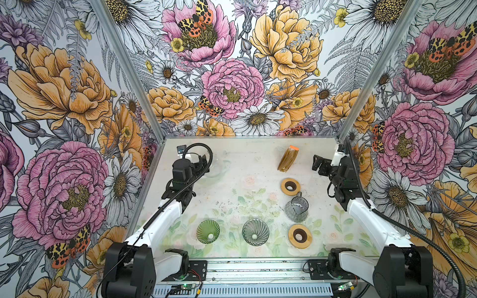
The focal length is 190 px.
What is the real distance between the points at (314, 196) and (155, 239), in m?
0.769
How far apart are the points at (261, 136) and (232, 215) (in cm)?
60.0
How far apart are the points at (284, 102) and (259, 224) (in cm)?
69.0
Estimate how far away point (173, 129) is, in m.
1.247
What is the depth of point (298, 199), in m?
0.883
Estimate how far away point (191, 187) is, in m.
0.679
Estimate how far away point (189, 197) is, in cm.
64.6
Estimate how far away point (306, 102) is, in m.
1.095
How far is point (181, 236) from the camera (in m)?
0.842
